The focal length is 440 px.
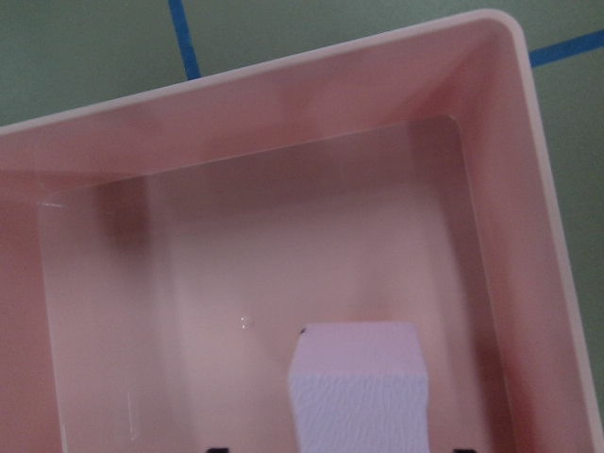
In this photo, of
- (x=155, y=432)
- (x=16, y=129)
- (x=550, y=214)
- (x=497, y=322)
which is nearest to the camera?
(x=550, y=214)

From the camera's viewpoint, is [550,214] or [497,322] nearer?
[550,214]

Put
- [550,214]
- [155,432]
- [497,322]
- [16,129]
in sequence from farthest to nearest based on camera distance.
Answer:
[155,432], [497,322], [16,129], [550,214]

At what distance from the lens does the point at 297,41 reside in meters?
0.290

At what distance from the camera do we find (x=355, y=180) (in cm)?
27.7

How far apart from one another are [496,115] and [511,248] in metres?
0.064

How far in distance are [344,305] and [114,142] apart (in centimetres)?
16.6

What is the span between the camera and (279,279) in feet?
0.931

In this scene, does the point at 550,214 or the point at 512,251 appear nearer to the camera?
the point at 550,214

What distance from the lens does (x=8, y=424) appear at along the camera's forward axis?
0.908 ft

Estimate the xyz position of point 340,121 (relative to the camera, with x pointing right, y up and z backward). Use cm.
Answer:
(2.2, 6.1, -25.7)

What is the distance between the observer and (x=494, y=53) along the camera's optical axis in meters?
0.185

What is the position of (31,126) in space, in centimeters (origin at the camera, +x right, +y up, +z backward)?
(-13.0, 4.7, -20.8)

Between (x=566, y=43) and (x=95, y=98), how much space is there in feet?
1.034

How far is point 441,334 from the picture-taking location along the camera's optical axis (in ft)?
0.861

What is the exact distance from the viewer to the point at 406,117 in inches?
10.45

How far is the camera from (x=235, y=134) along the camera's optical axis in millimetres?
255

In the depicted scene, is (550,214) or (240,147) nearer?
(550,214)

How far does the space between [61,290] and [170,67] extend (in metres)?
0.179

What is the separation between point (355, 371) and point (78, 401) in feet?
0.760

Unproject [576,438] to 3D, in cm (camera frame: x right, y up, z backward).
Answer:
(10.9, -8.5, -17.2)

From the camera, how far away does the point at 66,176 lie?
0.289 metres

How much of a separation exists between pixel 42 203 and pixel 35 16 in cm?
14.5
